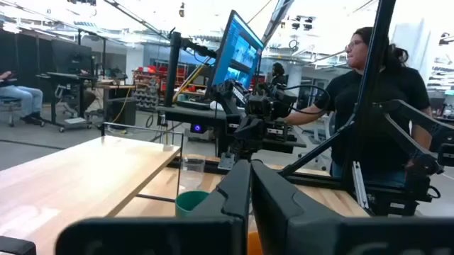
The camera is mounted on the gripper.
Exercise: find the lateral displacement from the fingertips to the teal-green cup.
3.4 inches to the left.

Depth to the teal-green cup, please.
I'd say 17.1 inches.

Self-check: in my camera frame, up or down to aim at the teal-green cup?
Down, in its own frame.

